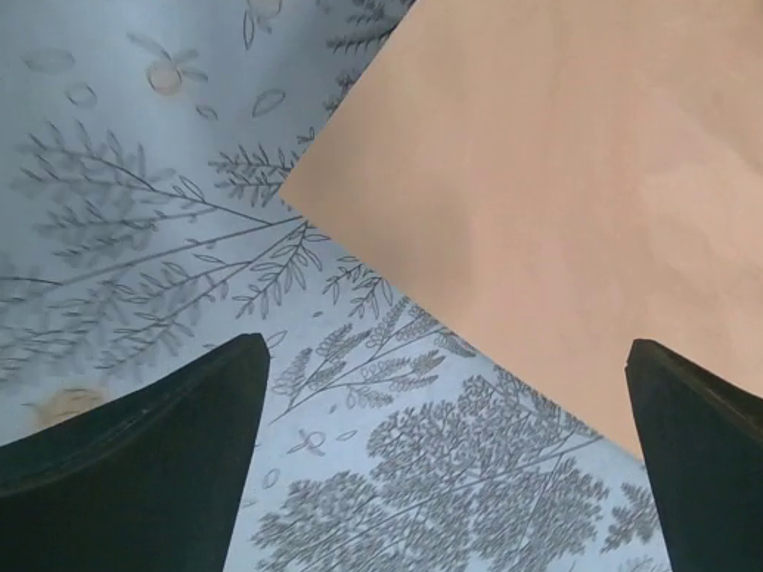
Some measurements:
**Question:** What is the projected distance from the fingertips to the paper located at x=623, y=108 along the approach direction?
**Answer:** 11.3 cm.

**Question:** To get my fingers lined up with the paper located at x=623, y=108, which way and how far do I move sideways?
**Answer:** 6.2 cm to the right.

